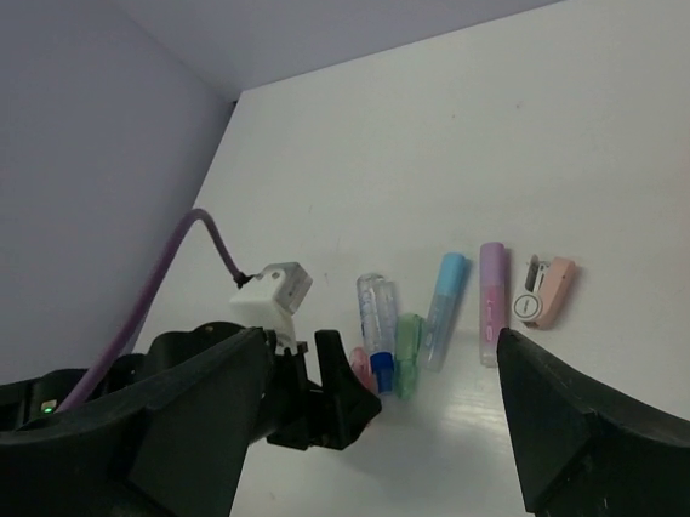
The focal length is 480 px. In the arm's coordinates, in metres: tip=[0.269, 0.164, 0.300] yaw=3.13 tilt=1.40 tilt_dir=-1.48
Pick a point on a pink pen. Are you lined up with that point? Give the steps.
Pink pen: pixel (491, 251)
Spot straight below the gripper: (594, 455)
Offset right in the picture ≈ -0.054 m
Offset up in the picture ≈ 0.184 m
Picture right, in the arm's axes = (cos(yaw), sin(yaw)) = (cos(3.13), sin(3.13)) = (-1.000, 0.012)
Picture up, in the arm's axes = (-sin(yaw), cos(yaw)) = (-0.012, -1.000)
Move = offset right * picture right + offset up * picture up = -0.054 * (-1.000, 0.012) + 0.184 * (-0.012, -1.000) = (0.052, -0.185) m
Target = tip + move = (0.269, 0.164) + (0.052, -0.185) = (0.321, -0.021) m
Length of the move = sqrt(0.052^2 + (-0.185)^2) = 0.192 m
Lined up (within 0.02 m)? 0.192 >= 0.02, so no
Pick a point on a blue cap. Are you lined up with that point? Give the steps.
Blue cap: pixel (454, 261)
Spot straight below the gripper: (594, 455)
Offset right in the picture ≈ -0.094 m
Offset up in the picture ≈ 0.187 m
Picture right, in the arm's axes = (cos(yaw), sin(yaw)) = (cos(3.13), sin(3.13)) = (-1.000, 0.012)
Picture up, in the arm's axes = (-sin(yaw), cos(yaw)) = (-0.012, -1.000)
Move = offset right * picture right + offset up * picture up = -0.094 * (-1.000, 0.012) + 0.187 * (-0.012, -1.000) = (0.092, -0.188) m
Target = tip + move = (0.269, 0.164) + (0.092, -0.188) = (0.361, -0.024) m
Length of the move = sqrt(0.092^2 + (-0.188)^2) = 0.209 m
Lined up (within 0.02 m)? 0.209 >= 0.02, so no
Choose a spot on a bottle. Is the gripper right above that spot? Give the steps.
Bottle: pixel (378, 310)
Spot straight below the gripper: (594, 455)
Offset right in the picture ≈ -0.180 m
Offset up in the picture ≈ 0.154 m
Picture right, in the arm's axes = (cos(yaw), sin(yaw)) = (cos(3.13), sin(3.13)) = (-1.000, 0.012)
Picture up, in the arm's axes = (-sin(yaw), cos(yaw)) = (-0.012, -1.000)
Move = offset right * picture right + offset up * picture up = -0.180 * (-1.000, 0.012) + 0.154 * (-0.012, -1.000) = (0.178, -0.156) m
Target = tip + move = (0.269, 0.164) + (0.178, -0.156) = (0.447, 0.008) m
Length of the move = sqrt(0.178^2 + (-0.156)^2) = 0.237 m
Lined up (within 0.02 m)? 0.237 >= 0.02, so no
